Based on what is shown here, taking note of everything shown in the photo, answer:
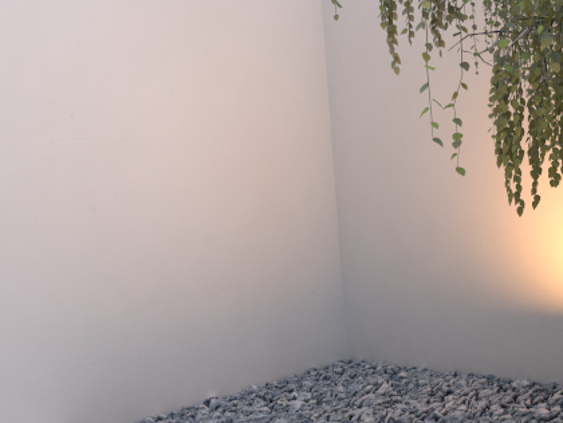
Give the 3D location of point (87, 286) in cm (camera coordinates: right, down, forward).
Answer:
(-72, 29, 459)

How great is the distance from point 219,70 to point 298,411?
1.51 m

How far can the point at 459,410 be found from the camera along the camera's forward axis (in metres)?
4.26

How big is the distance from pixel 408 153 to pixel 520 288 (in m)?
0.83

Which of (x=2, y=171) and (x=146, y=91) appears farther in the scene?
(x=146, y=91)

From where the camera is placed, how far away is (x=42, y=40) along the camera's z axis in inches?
176

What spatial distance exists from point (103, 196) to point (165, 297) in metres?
0.51

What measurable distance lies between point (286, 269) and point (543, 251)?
1.27 m

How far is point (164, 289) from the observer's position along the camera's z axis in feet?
15.8

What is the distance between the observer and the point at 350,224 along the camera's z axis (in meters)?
5.35

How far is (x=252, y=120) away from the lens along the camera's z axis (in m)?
5.10

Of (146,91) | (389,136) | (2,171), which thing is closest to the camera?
(2,171)

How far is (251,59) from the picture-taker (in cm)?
509

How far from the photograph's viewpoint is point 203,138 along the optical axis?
4929 millimetres

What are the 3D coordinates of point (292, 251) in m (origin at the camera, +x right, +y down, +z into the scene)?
(0.07, 0.18, 5.24)

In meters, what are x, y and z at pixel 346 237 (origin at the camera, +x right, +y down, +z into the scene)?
(0.33, 0.12, 5.38)

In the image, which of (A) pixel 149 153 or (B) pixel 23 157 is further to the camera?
(A) pixel 149 153

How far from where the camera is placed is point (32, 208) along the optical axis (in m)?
4.45

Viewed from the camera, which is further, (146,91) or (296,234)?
(296,234)

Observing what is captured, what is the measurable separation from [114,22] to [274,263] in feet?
4.23

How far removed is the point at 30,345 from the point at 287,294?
4.06 feet

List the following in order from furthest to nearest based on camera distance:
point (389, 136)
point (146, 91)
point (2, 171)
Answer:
point (389, 136), point (146, 91), point (2, 171)

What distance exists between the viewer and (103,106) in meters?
4.63
